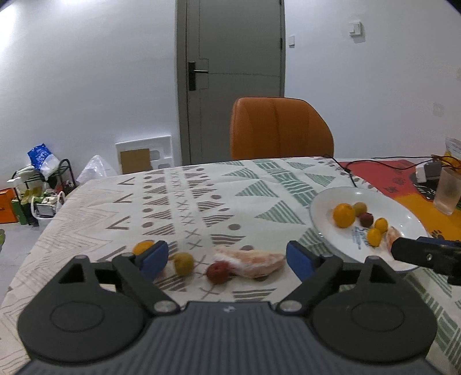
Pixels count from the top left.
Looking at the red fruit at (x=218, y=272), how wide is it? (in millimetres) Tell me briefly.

The red fruit at (x=218, y=272) measures 28 mm across.

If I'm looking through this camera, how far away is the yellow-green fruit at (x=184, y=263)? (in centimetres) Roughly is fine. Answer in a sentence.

Along the camera's viewing axis, the yellow-green fruit at (x=184, y=263) is 22 cm out.

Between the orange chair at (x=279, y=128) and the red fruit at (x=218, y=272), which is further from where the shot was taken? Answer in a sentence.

For the red fruit at (x=218, y=272) versus the orange chair at (x=279, y=128), the deeper object is the orange chair.

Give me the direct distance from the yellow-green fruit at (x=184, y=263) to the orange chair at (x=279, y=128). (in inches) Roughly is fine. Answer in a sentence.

The real-world distance between the yellow-green fruit at (x=184, y=263) and the orange chair at (x=279, y=128) is approximately 28 in.

